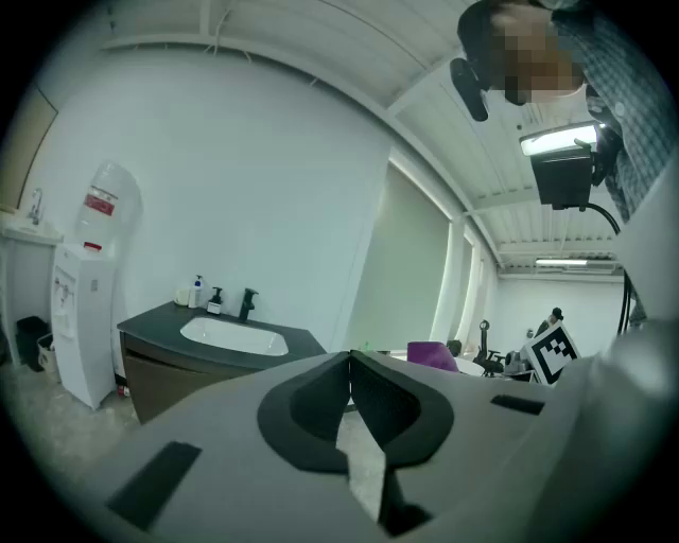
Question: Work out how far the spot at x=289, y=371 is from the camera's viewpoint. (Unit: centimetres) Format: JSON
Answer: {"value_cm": 7.8}

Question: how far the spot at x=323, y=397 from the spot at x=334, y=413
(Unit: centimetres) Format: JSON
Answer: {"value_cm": 2.1}

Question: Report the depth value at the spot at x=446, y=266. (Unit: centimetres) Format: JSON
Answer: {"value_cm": 223.0}

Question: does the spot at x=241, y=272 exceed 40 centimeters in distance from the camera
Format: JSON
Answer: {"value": true}

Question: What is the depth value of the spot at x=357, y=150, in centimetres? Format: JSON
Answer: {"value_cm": 122.2}

